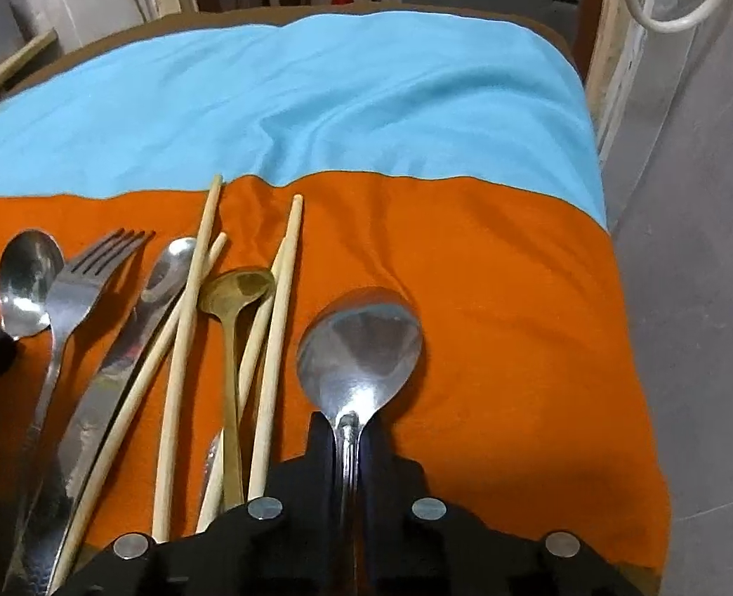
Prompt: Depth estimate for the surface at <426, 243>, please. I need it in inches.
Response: 6.4 inches

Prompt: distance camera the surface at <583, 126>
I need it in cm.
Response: 21.2 centimetres

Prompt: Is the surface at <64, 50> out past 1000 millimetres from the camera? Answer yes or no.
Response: no

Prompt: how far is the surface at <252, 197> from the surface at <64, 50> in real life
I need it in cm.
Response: 73.6 centimetres

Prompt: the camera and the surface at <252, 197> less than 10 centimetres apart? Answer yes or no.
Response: no

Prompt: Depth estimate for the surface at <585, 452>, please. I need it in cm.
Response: 11.6 centimetres

